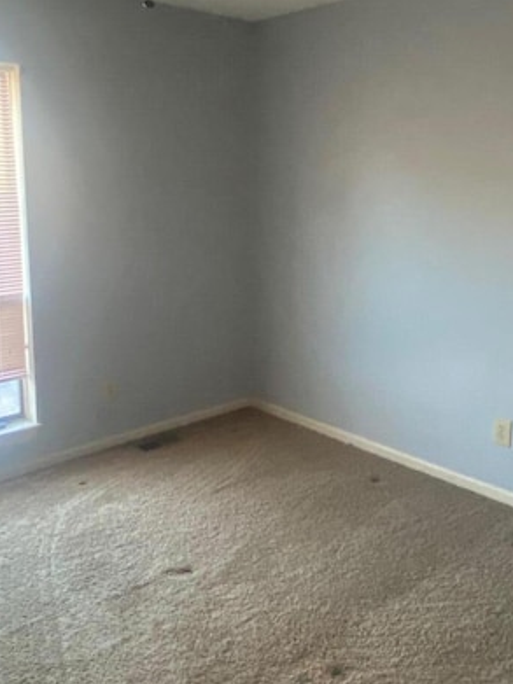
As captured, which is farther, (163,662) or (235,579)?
(235,579)

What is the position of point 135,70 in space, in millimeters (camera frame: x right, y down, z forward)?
(-641, -1438, 3543)

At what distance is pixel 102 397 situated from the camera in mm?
3757

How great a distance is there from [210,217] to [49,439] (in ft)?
5.09

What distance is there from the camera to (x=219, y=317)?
4243mm

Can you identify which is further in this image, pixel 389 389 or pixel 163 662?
pixel 389 389

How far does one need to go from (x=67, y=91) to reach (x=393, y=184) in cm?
169

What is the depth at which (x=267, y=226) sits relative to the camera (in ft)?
13.8

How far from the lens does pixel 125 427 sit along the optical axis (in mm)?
3904

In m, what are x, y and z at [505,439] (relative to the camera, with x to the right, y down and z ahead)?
(1.14, 0.44, 3.27)

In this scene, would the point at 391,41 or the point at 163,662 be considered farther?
the point at 391,41

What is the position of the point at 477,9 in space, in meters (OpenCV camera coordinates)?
(0.96, -1.47, 2.98)

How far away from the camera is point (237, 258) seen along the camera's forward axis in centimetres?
426

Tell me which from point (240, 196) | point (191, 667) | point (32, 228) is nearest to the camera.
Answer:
point (191, 667)

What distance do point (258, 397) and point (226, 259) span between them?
946 mm

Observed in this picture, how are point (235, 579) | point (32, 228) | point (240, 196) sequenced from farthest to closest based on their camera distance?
point (240, 196), point (32, 228), point (235, 579)

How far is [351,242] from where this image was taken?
374 cm

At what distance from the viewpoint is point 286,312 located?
421 cm

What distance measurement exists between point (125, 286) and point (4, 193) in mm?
809

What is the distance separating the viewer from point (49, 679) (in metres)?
2.14

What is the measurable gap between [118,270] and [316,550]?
5.82 ft

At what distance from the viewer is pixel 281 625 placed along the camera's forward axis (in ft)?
7.88

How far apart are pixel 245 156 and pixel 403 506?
7.26ft
